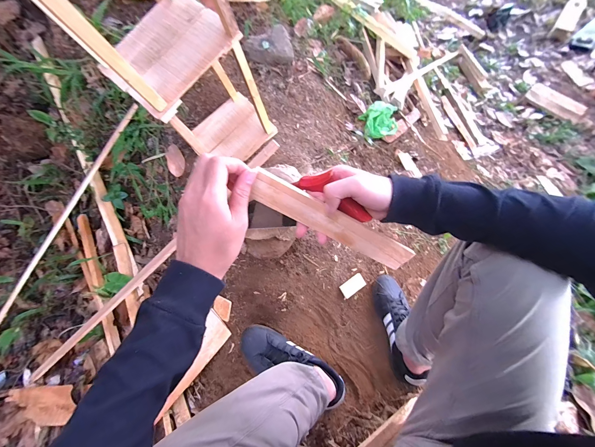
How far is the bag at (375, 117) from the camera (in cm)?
104.1
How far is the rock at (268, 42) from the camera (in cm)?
90.9
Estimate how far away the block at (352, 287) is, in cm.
72.0
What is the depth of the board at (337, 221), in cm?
33.0
